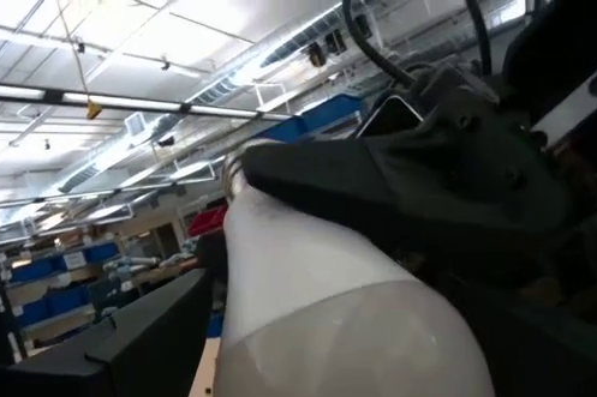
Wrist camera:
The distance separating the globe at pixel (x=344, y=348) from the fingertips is 1.7 in.
